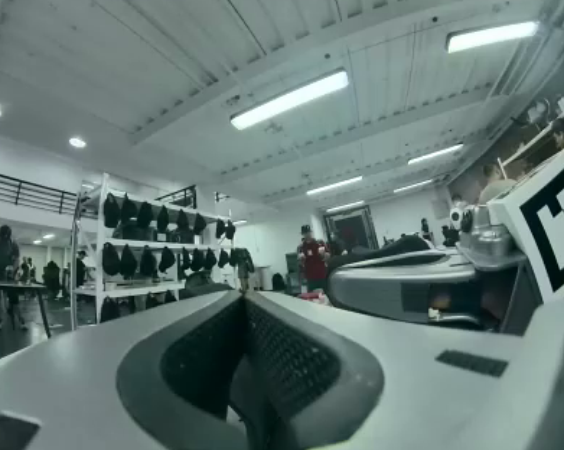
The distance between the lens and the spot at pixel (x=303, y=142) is 3.51 meters.
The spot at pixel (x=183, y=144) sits 2.85 meters from the camera.
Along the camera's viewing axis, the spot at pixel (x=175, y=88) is 1.77 meters out.
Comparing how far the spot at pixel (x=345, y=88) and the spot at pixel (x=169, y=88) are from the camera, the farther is the spot at pixel (x=345, y=88).
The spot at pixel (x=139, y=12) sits 0.89 meters from the camera.
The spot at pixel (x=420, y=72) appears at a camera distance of 2.18 meters.
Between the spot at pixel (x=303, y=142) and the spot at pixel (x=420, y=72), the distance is 2.01 meters.
